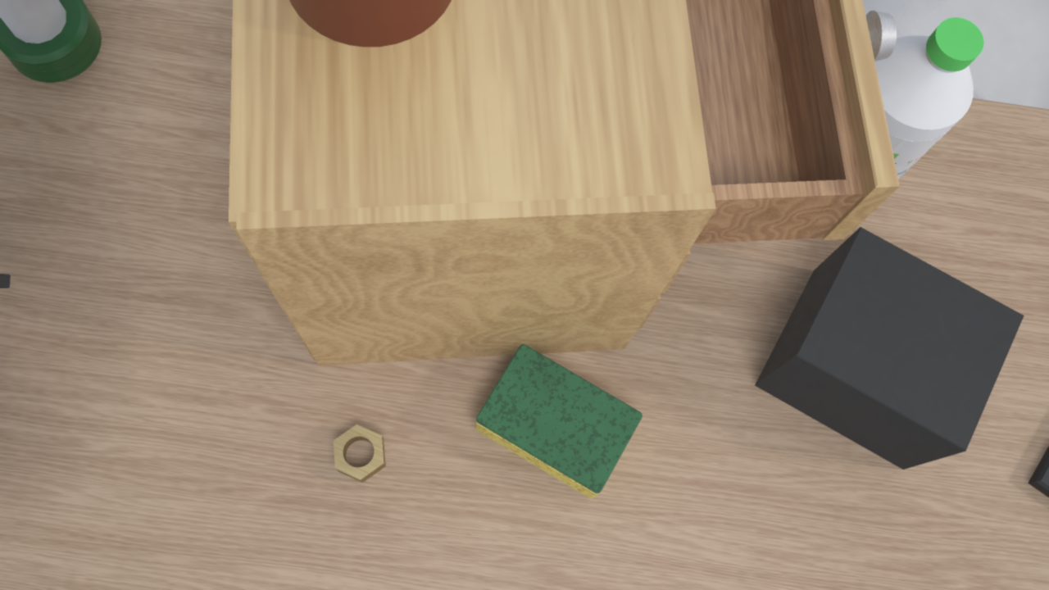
<question>Compute the depth of the nut at (351, 438) in camera coordinates. Report lengths in cm. A rough figure will do.</question>
<answer>65 centimetres.</answer>
<question>Compute the depth of point (416, 1) in camera coordinates. Report lengths in cm. A rough figure will do.</question>
<answer>44 centimetres.</answer>
<question>Compute the depth of the sponge at (558, 421) in camera coordinates. Report lengths in cm. A rough figure will do.</question>
<answer>64 centimetres.</answer>
<question>Compute the depth of the box at (891, 352) in camera coordinates. Report lengths in cm. A rough figure will do.</question>
<answer>62 centimetres.</answer>
<question>Compute the depth of point (920, 27) in camera coordinates. Report lengths in cm. A rough figure will do.</question>
<answer>164 centimetres.</answer>
<question>Compute the depth of point (1028, 299) in camera coordinates. Report lengths in cm. A rough figure will do.</question>
<answer>73 centimetres.</answer>
